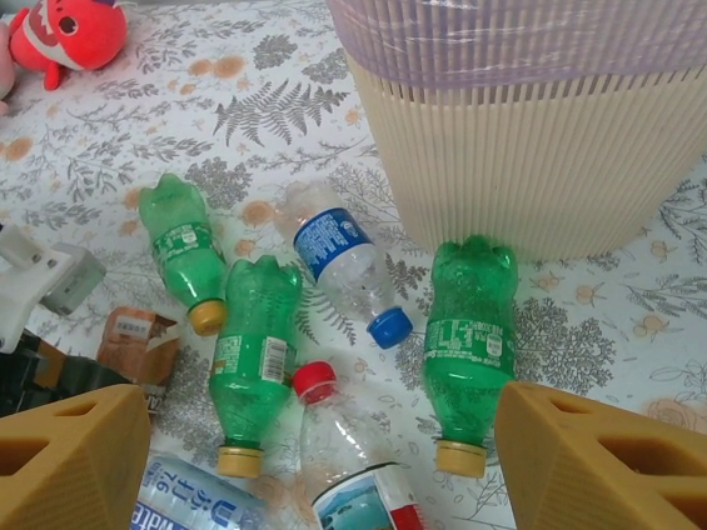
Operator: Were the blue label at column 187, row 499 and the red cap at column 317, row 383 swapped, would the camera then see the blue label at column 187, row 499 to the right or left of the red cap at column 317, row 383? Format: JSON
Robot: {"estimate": "right"}
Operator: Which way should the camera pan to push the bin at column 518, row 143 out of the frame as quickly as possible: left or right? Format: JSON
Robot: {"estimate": "left"}
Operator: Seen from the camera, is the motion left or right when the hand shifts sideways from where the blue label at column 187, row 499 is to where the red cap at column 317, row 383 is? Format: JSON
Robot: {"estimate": "right"}
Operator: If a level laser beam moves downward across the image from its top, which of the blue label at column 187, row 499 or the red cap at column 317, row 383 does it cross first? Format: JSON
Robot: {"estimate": "the red cap"}
